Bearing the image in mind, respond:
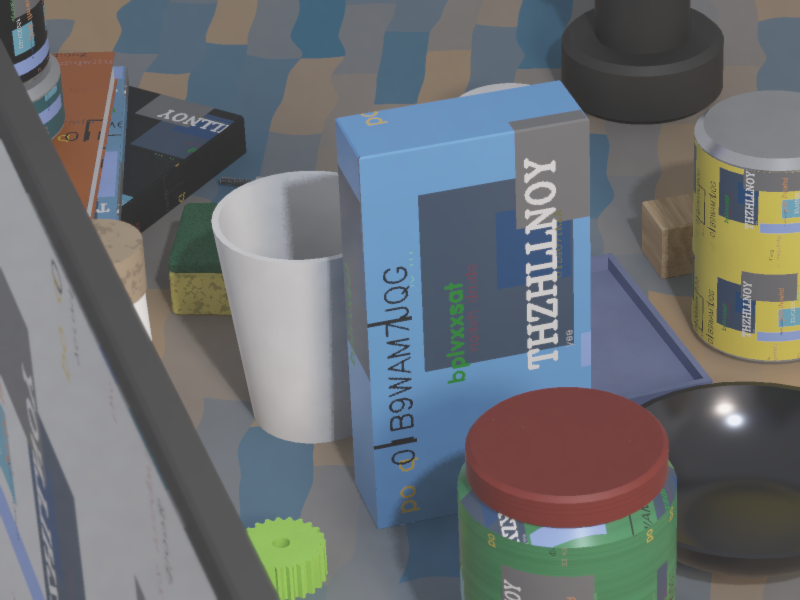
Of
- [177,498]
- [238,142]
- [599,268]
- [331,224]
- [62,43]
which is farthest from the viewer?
[62,43]

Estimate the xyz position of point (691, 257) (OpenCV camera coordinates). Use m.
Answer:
(0.143, -0.021, 1.492)

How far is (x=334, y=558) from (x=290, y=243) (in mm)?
166

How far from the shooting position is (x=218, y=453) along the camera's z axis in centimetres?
138.1

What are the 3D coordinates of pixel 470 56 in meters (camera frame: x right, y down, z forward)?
(0.039, -0.136, 1.706)

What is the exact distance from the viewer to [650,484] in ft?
3.774

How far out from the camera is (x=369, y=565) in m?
1.304

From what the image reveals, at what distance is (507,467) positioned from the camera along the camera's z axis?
115.5 cm

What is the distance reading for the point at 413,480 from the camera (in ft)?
4.322

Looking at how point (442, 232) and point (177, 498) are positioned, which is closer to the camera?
point (177, 498)

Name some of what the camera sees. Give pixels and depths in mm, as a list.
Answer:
- cup [289, 301]: 1334 mm
- box [458, 278]: 1271 mm

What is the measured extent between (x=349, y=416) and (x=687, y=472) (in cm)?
15.6

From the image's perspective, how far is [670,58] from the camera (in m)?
1.619

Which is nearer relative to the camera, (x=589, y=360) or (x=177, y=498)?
(x=177, y=498)

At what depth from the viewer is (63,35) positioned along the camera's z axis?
1.748 m

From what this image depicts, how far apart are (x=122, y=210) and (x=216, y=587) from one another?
38.51 inches

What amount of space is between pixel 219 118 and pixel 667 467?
1.673 ft

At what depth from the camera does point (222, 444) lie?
1.387m
